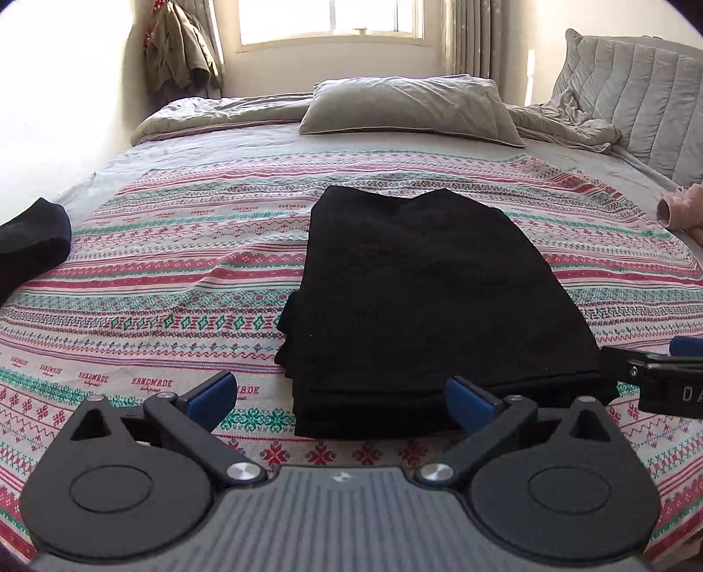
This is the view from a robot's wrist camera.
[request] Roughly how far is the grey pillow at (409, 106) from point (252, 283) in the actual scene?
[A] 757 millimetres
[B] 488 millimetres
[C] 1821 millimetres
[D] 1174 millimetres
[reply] [A]
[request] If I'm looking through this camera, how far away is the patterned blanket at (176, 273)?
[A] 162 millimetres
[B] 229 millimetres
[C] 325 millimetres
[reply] [C]
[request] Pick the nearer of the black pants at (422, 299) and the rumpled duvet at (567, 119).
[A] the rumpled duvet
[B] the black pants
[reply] [B]
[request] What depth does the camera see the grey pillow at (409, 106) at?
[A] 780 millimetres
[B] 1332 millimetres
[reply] [A]
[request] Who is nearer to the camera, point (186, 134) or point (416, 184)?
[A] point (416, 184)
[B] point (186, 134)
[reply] [A]
